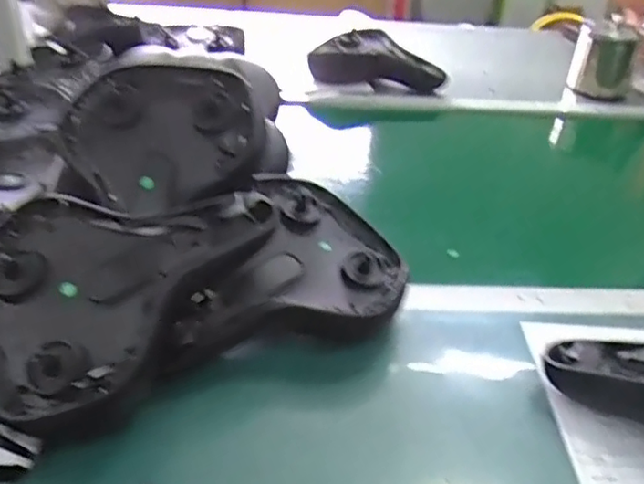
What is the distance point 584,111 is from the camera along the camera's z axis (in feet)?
3.882

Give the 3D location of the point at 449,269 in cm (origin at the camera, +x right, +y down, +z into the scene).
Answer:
(27.5, 6.0, 133.7)

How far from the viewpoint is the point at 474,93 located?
1.456 m

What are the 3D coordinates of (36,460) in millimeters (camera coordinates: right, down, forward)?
(-204, 156, 442)

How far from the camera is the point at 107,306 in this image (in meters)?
0.478

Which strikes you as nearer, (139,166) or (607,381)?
(607,381)

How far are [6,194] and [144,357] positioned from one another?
340 mm

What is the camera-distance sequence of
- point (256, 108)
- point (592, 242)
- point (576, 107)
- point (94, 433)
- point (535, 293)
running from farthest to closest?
1. point (592, 242)
2. point (576, 107)
3. point (535, 293)
4. point (256, 108)
5. point (94, 433)

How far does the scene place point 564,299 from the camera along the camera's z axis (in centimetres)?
64.0

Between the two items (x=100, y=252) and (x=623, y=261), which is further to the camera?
(x=623, y=261)

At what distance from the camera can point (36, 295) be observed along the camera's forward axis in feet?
1.612

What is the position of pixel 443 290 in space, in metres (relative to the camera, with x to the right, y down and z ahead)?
(0.127, 0.051, 0.644)

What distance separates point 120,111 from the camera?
57.6 centimetres

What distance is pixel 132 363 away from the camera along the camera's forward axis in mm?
432

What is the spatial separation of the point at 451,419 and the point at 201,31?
98.3 centimetres

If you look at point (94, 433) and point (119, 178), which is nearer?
point (94, 433)

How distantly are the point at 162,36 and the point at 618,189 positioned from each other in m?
0.927

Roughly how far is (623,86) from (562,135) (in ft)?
0.486

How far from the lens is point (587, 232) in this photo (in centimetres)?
130.4

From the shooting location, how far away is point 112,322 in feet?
1.534

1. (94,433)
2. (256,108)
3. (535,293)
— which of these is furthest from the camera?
(535,293)

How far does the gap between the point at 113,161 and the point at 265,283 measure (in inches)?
7.07
